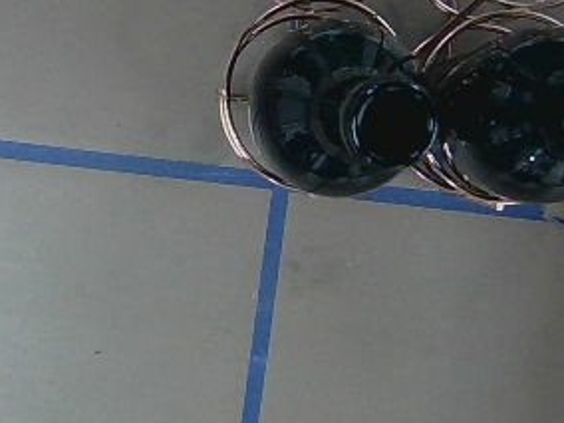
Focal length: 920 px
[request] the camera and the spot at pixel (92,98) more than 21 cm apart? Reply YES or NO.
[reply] YES
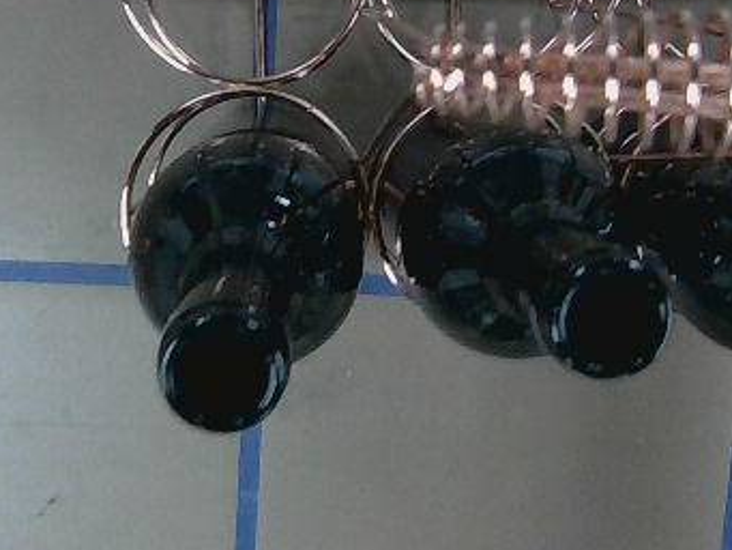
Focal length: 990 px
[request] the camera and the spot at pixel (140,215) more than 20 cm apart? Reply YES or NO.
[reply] YES
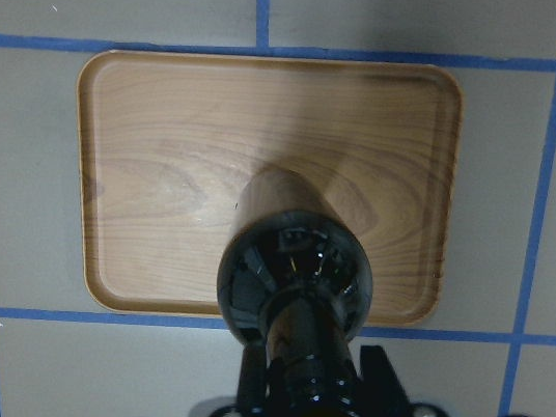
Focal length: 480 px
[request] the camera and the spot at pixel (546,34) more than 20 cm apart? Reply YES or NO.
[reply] YES
